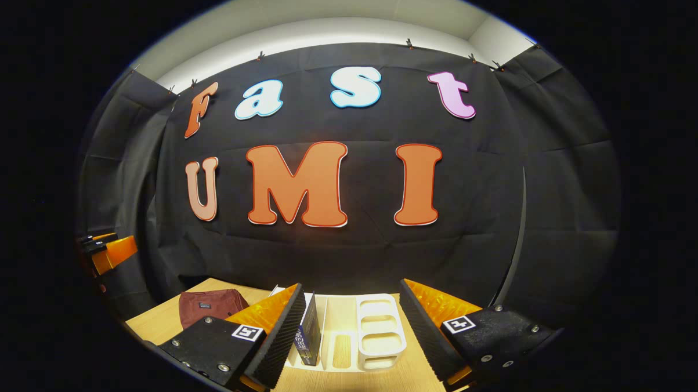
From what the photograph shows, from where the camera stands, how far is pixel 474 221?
588mm

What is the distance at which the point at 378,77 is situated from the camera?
1.705 ft

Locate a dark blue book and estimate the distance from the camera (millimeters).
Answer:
[310, 331], 294 millimeters

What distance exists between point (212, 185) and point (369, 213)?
586 millimetres

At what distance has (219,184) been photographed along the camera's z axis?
0.57 m

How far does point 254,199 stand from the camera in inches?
22.50

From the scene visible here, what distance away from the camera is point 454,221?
59.1 centimetres

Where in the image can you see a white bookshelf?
[354,334]

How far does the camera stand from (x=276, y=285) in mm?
661

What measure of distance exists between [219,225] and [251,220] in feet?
0.54

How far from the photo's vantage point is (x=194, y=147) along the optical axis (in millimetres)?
533

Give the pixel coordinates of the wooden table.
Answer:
(156,323)

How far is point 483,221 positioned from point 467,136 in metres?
0.37

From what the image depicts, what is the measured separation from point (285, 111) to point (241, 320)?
63.5cm

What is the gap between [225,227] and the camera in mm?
591

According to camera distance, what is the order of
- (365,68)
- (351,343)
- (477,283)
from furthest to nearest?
(477,283) > (365,68) > (351,343)

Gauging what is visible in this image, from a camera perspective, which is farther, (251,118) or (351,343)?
(251,118)

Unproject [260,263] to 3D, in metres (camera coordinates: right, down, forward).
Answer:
(-0.348, 0.299, 0.628)

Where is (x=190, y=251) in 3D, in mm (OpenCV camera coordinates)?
(-688, 267, 549)

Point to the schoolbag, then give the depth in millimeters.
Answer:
(209, 305), 377 millimeters
